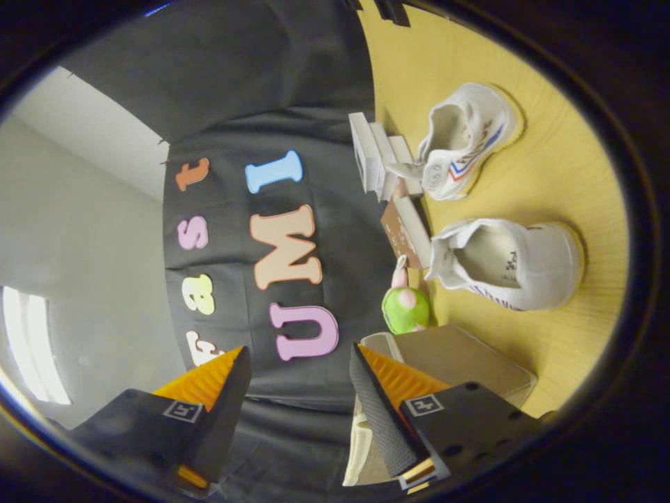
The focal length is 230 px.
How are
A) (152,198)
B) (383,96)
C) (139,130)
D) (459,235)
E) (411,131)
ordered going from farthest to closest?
(152,198) > (139,130) > (383,96) > (411,131) > (459,235)

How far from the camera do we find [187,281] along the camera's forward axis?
1069 millimetres

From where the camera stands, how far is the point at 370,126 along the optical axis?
50.6cm

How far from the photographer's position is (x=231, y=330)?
1.02m

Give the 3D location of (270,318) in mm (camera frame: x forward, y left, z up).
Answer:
(997, 295, -362)

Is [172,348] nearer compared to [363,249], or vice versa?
[363,249]

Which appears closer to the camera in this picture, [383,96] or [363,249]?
[383,96]

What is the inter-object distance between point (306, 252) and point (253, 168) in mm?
565

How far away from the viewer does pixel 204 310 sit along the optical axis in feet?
3.43

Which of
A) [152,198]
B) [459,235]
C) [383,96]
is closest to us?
[459,235]

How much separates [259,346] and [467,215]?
107.5cm

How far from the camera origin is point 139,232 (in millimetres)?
1362

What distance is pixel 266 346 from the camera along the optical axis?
993 mm

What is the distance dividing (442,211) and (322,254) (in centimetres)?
66.0

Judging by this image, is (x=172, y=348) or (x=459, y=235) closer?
(x=459, y=235)

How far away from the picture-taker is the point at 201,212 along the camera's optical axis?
107.5 cm

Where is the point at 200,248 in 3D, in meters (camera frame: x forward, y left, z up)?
(1.062, 0.704, 0.025)

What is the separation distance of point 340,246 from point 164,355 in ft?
5.01

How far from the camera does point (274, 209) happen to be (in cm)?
103.0

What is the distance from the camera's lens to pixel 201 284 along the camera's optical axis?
1.05 metres

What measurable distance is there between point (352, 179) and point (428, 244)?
2.048ft

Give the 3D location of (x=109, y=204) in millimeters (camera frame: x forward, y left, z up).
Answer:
(1088, 1731, 467)

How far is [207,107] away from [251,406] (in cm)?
187.4
